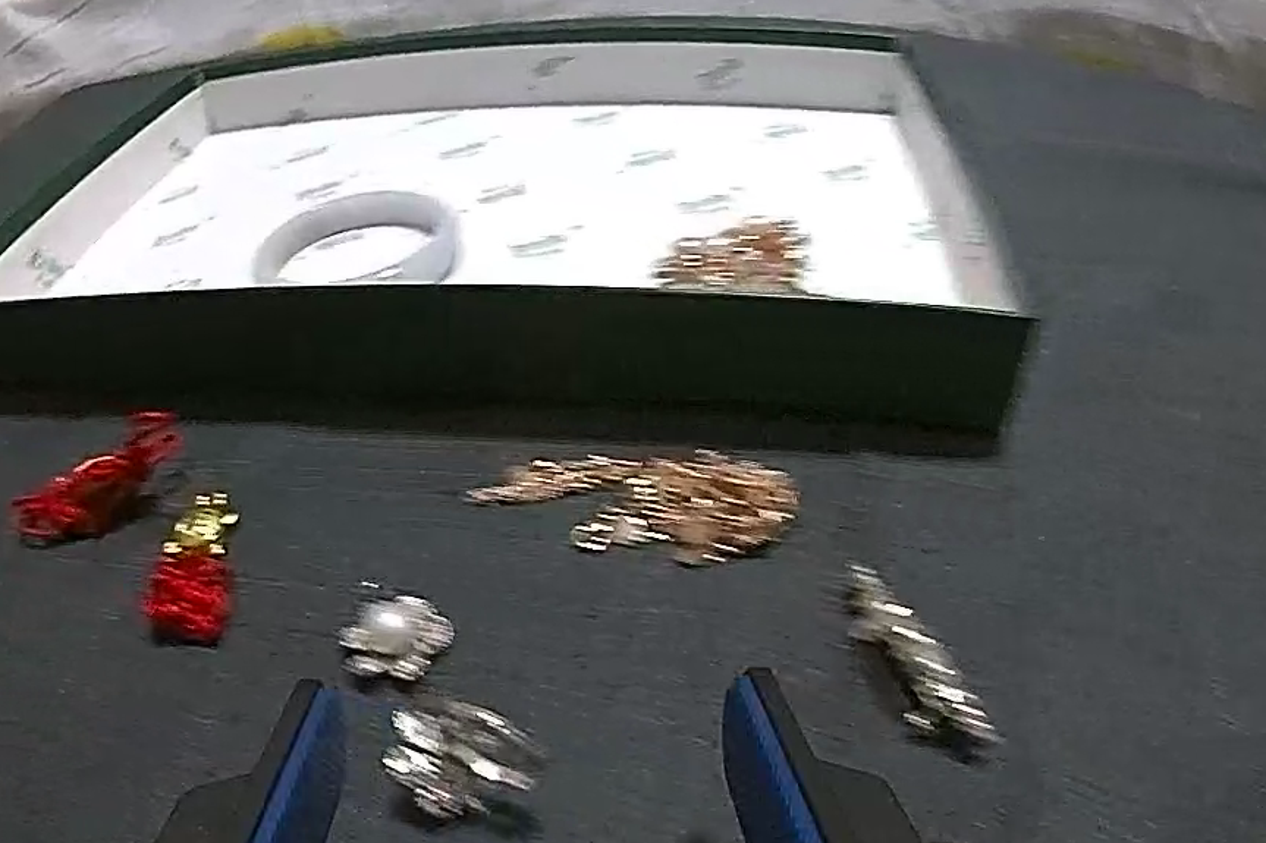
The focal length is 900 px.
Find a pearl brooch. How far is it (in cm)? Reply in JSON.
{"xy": [395, 634], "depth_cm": 16.8}
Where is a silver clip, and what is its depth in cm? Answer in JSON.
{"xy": [911, 657], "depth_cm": 14.8}
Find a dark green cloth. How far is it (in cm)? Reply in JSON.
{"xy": [1256, 666], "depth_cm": 13.8}
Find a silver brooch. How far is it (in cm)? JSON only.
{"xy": [458, 745], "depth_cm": 14.4}
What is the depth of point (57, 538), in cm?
20.6
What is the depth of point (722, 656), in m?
0.163
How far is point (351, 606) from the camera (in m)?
0.182
